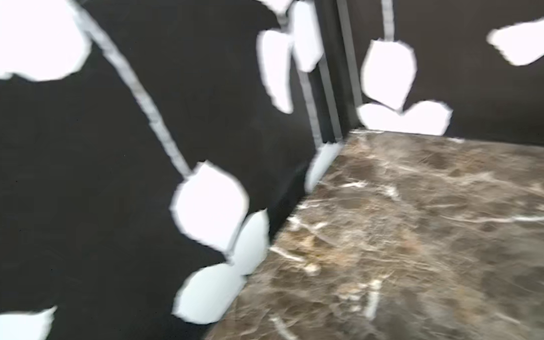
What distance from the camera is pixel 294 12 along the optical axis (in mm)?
415

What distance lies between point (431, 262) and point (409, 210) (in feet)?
0.229

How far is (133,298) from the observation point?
0.301 m

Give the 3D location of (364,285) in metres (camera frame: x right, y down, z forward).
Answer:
(0.085, 0.100, 0.291)

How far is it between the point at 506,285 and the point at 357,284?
0.420ft

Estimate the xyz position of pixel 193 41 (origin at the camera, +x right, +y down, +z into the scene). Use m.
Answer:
(-0.063, -0.102, 0.320)

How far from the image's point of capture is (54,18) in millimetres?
247

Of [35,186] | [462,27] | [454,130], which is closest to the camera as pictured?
[35,186]

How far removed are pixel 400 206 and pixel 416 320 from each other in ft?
0.426

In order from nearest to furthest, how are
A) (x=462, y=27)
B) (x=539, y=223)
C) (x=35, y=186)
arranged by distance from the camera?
(x=35, y=186) → (x=539, y=223) → (x=462, y=27)

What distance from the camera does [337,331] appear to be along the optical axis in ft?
0.880

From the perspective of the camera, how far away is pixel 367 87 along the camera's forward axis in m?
0.480

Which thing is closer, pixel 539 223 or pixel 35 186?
pixel 35 186

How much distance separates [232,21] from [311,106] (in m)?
0.153

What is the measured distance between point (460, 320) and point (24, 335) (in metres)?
0.304

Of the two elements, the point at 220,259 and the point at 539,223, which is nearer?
the point at 539,223

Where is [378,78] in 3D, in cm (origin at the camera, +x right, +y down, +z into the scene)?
(15.1, -12.0, 46.1)

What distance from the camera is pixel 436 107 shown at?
430mm

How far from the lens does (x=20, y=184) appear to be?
240mm

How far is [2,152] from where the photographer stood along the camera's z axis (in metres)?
0.233

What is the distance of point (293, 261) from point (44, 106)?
8.82 inches

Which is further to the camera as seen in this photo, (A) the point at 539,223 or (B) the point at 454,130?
(B) the point at 454,130

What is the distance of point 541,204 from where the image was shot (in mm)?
284
